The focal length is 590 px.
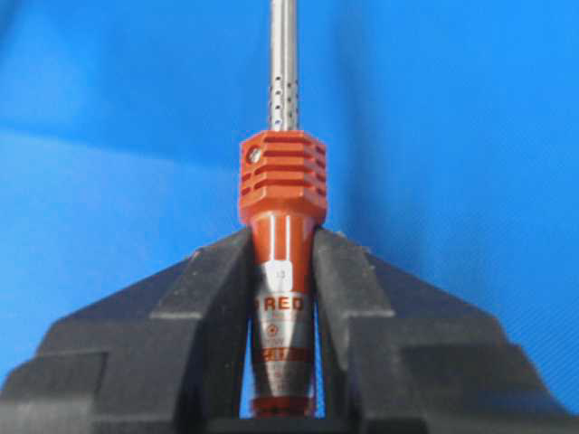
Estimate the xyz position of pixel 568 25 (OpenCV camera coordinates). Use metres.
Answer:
(0.101, -0.071, 0.209)

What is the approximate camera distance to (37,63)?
0.249 metres

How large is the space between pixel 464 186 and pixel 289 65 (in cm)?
7.5

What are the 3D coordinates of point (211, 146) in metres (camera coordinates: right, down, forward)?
(-0.028, -0.029, 0.219)

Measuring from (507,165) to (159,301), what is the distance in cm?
14.3

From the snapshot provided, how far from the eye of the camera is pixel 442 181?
0.648 ft

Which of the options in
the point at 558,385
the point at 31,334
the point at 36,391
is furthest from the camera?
the point at 31,334

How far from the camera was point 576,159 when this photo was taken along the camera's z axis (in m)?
0.193

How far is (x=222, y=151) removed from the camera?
21.8 cm

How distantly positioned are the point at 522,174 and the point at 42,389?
168 mm

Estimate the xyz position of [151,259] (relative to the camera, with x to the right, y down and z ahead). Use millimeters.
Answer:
(-47, 12, 207)

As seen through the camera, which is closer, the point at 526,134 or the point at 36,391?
the point at 36,391

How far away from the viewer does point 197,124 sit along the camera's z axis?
8.81 inches

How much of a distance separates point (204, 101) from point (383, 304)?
0.511ft

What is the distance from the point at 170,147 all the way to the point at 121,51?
0.174 ft

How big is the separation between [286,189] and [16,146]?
141 millimetres

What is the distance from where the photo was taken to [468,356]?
75 mm

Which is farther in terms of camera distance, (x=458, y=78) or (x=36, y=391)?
(x=458, y=78)

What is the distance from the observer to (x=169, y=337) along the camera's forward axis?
0.077 metres

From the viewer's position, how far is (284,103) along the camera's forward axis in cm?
15.7

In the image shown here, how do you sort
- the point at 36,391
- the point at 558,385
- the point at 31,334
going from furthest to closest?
the point at 31,334 → the point at 558,385 → the point at 36,391

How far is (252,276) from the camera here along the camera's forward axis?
0.150 m

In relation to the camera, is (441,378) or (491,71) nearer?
(441,378)
